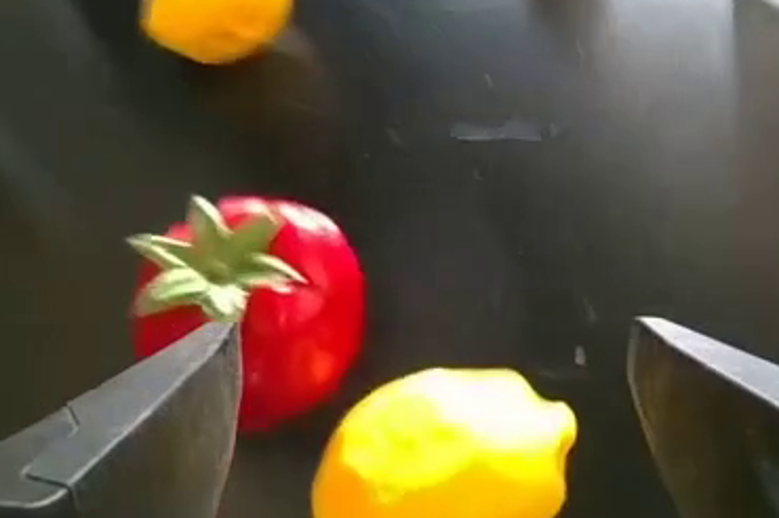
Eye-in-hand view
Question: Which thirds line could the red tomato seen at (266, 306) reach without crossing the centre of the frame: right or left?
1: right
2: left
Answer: 2

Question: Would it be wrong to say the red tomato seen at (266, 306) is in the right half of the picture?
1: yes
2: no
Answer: 1

